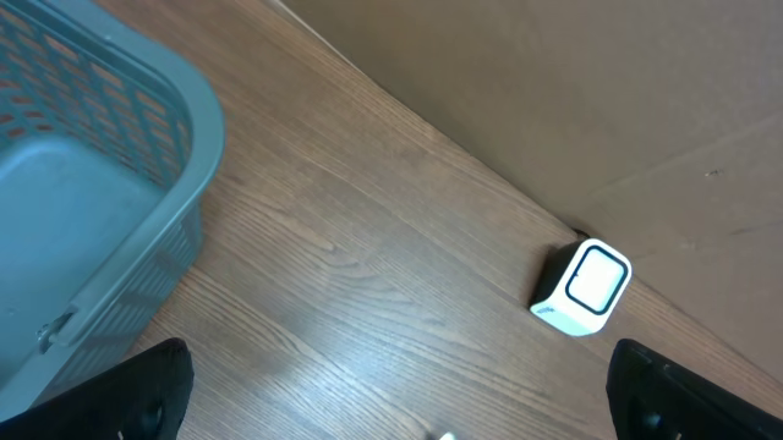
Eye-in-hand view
The gripper needs to line up with the grey plastic basket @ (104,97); what side-to-side move does that take? Report lengths in centimeters. Just the number. Use signs: + is left. 23.3
How much reach is still needed along the approach axis to get level with the grey plastic basket? Report lengths in centimeters. Just the number. 25.6
I'm the arm. In my wrist camera, how far is the grey plastic basket above or below where I'm pointing? Report lengths in centimeters. Just the number. Positive means up. 2.3
